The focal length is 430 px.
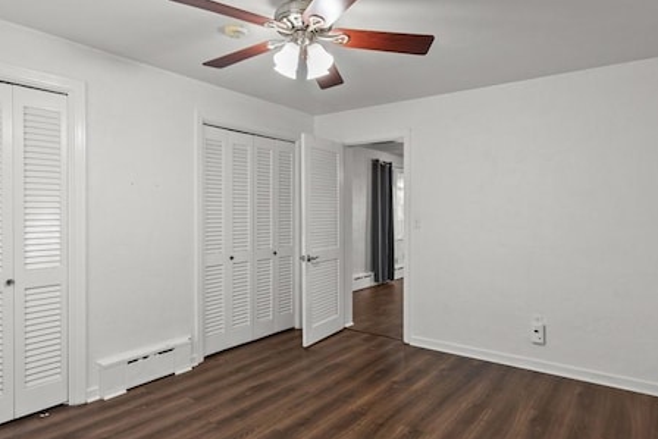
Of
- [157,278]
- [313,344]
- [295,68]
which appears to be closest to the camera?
[295,68]

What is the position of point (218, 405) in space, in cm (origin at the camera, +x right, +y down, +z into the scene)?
(-72, 122, 279)

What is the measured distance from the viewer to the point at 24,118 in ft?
8.49

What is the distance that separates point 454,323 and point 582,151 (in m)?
1.77

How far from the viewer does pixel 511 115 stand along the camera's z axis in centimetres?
354

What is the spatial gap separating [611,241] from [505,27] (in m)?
1.78

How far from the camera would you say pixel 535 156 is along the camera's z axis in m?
3.44

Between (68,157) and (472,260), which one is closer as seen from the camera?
(68,157)

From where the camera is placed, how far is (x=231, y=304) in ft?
12.8

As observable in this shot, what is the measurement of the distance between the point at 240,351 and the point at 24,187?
2150 millimetres

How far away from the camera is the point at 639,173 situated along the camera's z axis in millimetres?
3021

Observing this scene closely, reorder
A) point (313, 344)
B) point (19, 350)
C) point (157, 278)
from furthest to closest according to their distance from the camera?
point (313, 344) → point (157, 278) → point (19, 350)

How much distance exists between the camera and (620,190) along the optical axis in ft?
10.2

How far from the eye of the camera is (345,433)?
2.45m

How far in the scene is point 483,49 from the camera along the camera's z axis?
2820 mm

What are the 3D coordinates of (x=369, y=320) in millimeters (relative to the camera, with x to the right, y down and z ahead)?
(471, 1181, 4975)

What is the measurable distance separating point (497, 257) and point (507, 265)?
0.10 meters

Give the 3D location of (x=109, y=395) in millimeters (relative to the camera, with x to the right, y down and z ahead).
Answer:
(-1500, 1203, 2912)

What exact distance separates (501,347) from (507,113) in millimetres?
1967

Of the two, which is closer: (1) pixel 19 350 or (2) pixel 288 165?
(1) pixel 19 350

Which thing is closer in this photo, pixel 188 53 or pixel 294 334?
pixel 188 53

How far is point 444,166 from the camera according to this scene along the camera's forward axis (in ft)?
12.8

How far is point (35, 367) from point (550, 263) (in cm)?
370
